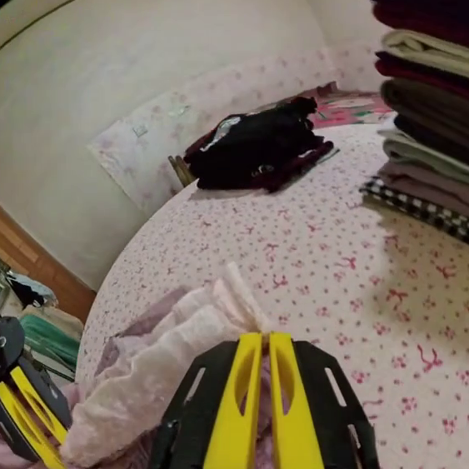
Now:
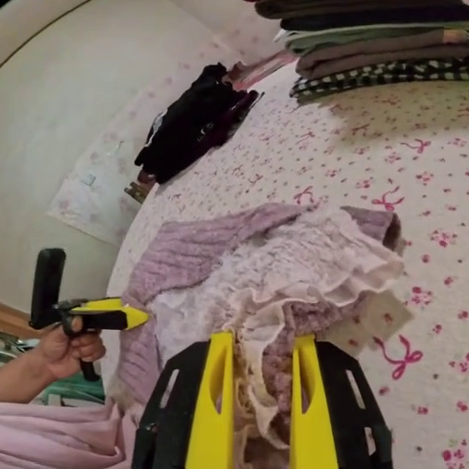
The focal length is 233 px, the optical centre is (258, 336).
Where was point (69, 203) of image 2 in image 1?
[112, 145]
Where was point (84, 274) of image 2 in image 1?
[98, 221]
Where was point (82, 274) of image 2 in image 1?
[96, 220]
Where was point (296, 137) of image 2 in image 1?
[338, 255]
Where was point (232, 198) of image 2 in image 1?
[250, 287]
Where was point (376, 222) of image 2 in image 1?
hidden
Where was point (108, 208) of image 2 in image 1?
[146, 167]
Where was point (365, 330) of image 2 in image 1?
out of view
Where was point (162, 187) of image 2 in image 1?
[200, 193]
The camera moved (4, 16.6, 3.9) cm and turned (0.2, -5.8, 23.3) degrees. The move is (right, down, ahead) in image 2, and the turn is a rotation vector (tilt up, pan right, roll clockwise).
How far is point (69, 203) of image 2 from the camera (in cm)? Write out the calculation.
In image 1: (112, 145)
Lens distortion: too large to triangulate
Depth by eye: about 144.5 cm
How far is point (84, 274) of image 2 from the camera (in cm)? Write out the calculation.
In image 1: (98, 221)
Lens distortion: too large to triangulate
Depth by eye: about 180.5 cm
